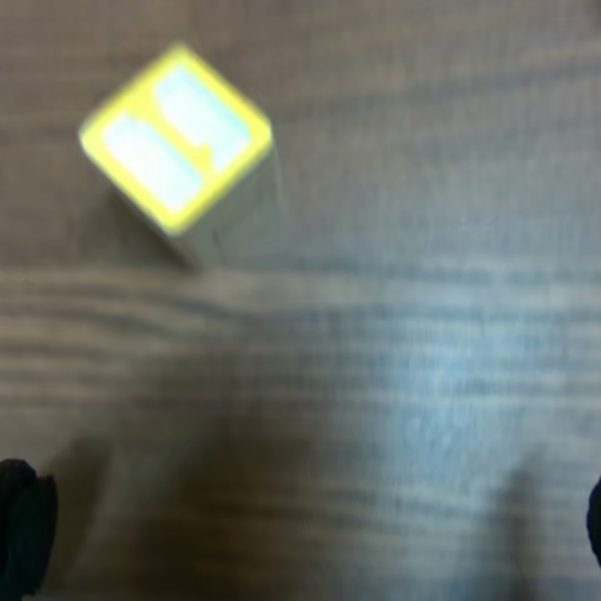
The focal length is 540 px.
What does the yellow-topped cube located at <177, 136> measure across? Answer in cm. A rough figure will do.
4
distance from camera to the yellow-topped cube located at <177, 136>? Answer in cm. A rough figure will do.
11
